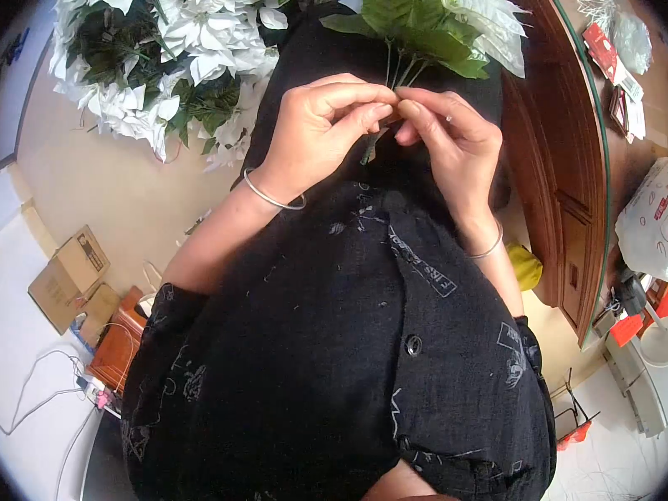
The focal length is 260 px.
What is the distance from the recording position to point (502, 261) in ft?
0.791

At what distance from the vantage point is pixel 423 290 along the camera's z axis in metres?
0.155

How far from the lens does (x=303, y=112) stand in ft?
0.537

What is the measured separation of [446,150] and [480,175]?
1.40 inches

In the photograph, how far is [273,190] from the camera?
0.667ft

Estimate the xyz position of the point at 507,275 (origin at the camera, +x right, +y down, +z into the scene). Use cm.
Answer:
(20.3, 2.9, 24.9)

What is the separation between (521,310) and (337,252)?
27.8 cm

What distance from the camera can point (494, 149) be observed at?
0.165 meters

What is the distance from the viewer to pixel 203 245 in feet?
0.759

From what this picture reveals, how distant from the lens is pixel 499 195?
0.645 m

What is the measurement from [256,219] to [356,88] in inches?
5.57

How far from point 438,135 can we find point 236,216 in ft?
0.616

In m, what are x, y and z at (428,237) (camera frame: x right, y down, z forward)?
(0.080, -0.011, 0.208)

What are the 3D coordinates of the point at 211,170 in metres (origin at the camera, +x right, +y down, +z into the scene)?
(-0.351, -0.229, 0.653)

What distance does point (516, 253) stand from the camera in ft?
1.785

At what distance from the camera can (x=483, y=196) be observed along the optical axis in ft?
0.652
